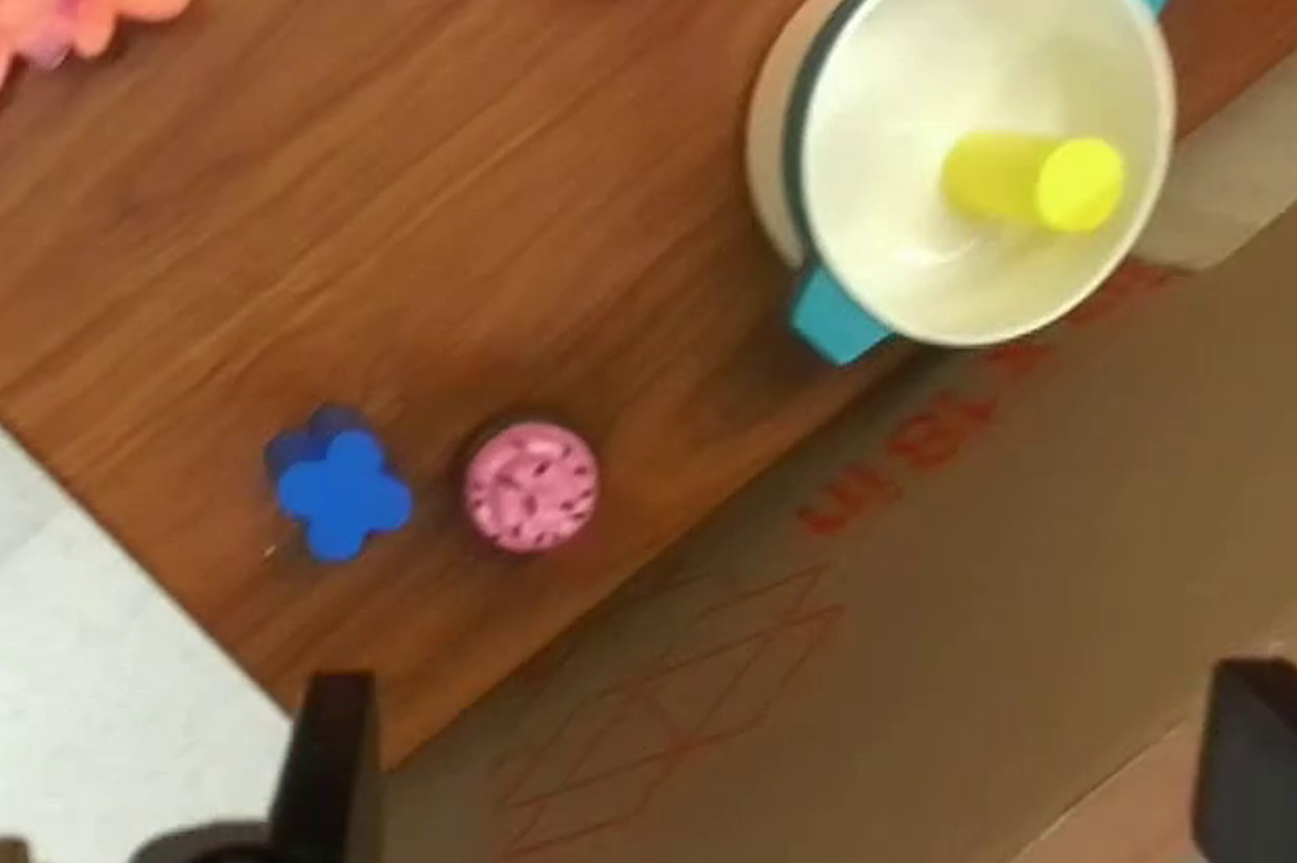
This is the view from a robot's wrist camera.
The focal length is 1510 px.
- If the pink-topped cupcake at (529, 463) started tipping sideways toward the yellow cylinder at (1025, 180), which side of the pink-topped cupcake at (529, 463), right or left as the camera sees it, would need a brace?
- Right
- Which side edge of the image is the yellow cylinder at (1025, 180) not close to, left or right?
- Left
